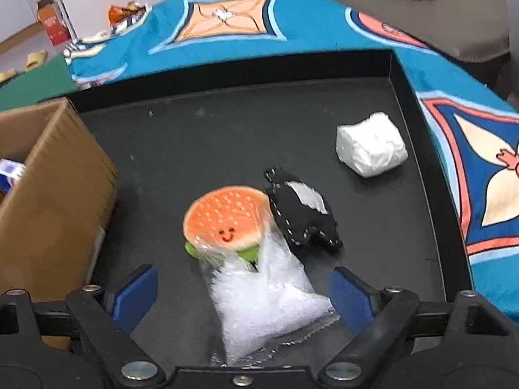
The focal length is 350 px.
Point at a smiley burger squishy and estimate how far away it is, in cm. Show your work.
Location: (226, 220)
Opposite edges: (182, 229), (273, 222)
Size in the image = √((273 - 182)² + (229 - 222)²) = 91 px
Physical size ≈ 5.7 cm
Depth = focal length · physical size / size in the image = 350 · 5.7 / 91 = 21.9 cm
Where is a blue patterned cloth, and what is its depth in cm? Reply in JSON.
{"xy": [512, 159], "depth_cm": 22.4}
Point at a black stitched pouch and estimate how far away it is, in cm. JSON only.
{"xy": [302, 215], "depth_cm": 19.8}
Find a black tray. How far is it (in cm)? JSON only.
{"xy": [233, 113], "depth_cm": 31.7}
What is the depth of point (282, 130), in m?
0.290
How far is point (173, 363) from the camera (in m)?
0.184
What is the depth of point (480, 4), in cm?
50.3
